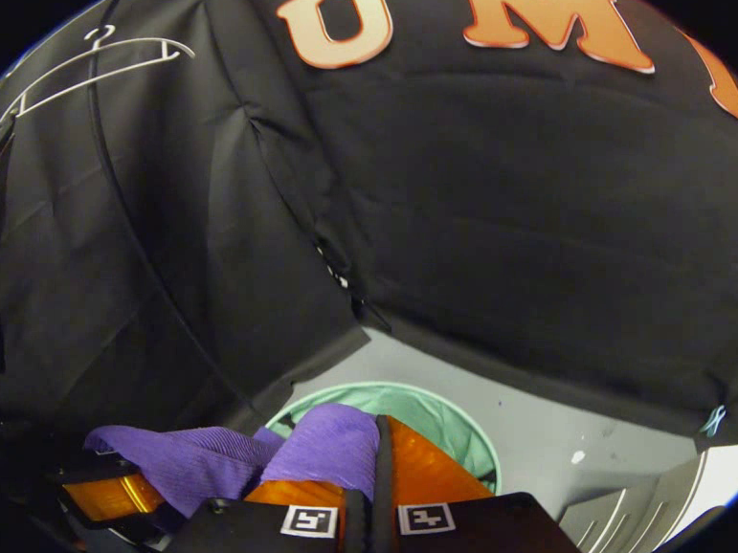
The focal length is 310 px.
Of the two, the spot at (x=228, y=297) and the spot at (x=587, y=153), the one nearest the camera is the spot at (x=587, y=153).
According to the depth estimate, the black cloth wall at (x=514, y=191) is 59 centimeters from the camera.
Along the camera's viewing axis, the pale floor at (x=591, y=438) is 62 centimeters out.
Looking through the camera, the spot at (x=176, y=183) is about 74 centimeters away.
